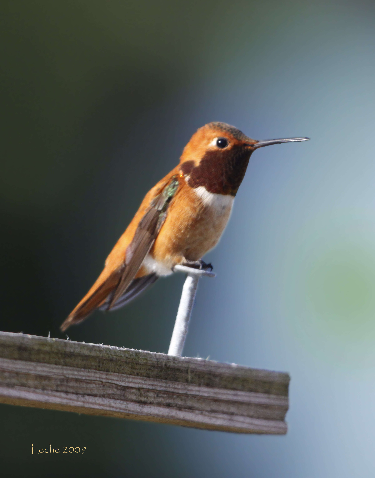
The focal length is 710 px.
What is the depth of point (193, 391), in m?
0.16
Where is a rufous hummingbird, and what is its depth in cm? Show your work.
Pixel: (175, 217)
Edge pixels: (62, 330), (245, 137)
Size in pixels = sqrt((245 - 62)^2 + (330 - 137)^2) = 266 px
Actual size: about 7.1 cm
Distance from the camera = focal length * actual size / size in pixels = 710 * 7.1 / 266 = 19.0 cm
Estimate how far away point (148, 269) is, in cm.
19.6
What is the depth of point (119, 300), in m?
0.20
